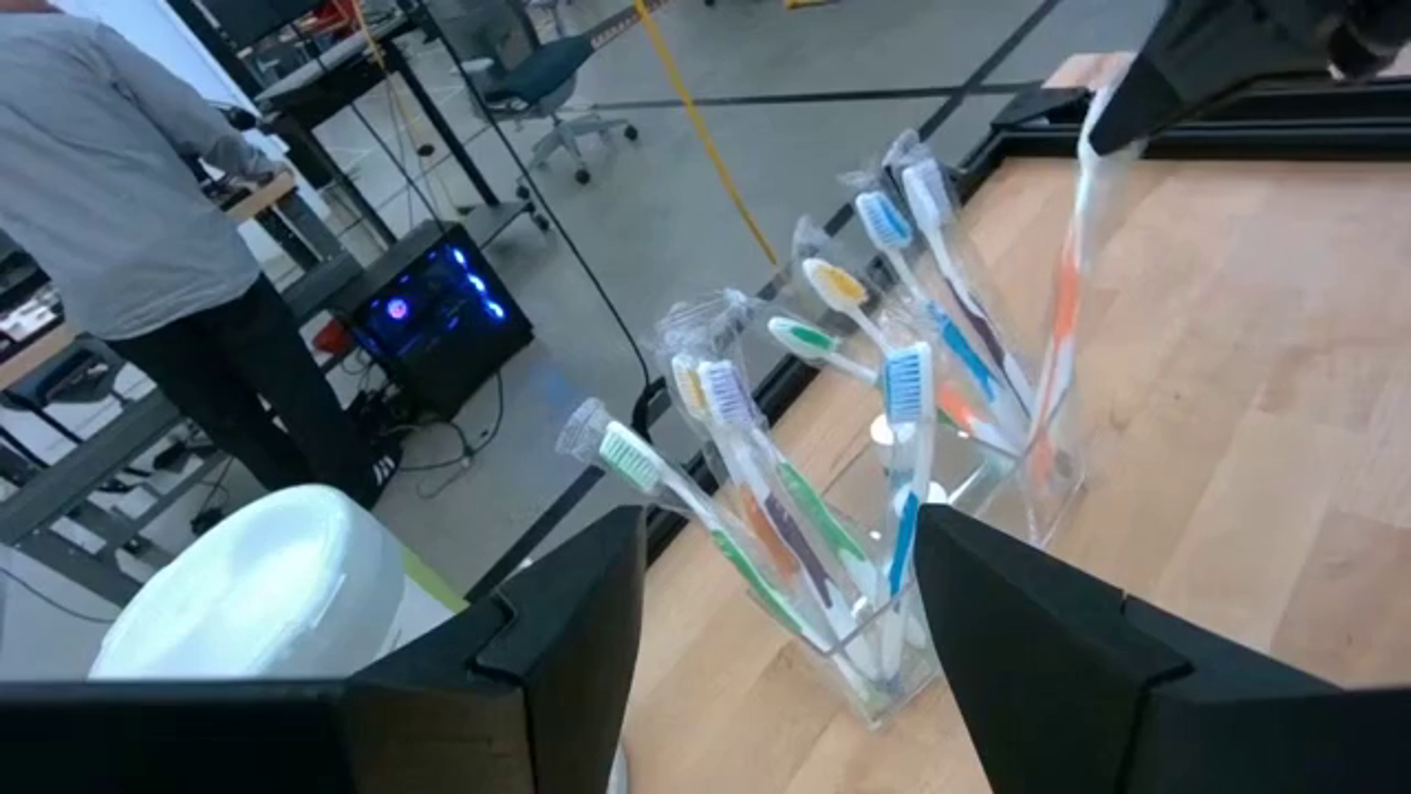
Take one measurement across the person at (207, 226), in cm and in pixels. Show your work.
Physical size ≈ 68.1 cm
Edge pixels: (106, 345), (268, 156)
Apparent size = sqrt((268 - 106)^2 + (345 - 156)^2) = 249 px
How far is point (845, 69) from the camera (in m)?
3.104
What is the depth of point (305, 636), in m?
0.220
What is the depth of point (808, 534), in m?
0.319
